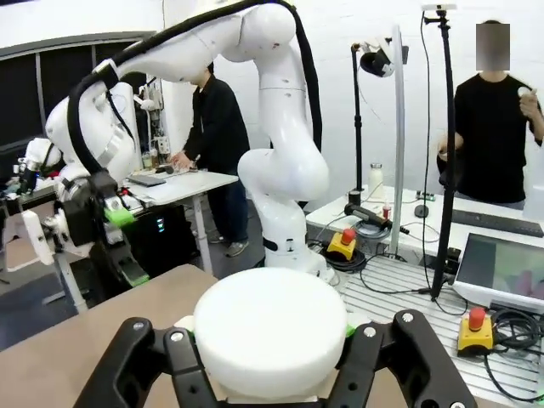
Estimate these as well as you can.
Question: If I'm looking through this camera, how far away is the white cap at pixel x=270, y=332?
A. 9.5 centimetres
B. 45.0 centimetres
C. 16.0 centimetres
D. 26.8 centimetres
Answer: A

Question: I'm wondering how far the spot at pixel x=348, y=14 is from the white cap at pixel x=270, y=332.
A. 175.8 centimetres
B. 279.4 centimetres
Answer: B

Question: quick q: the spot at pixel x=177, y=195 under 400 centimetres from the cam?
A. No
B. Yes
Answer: B

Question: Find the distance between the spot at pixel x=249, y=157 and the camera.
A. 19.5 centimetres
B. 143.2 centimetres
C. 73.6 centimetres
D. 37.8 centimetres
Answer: C

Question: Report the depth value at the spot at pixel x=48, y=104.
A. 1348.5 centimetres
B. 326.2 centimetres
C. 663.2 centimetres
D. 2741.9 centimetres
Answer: B

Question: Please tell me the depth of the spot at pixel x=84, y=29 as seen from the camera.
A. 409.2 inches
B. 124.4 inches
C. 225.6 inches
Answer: B

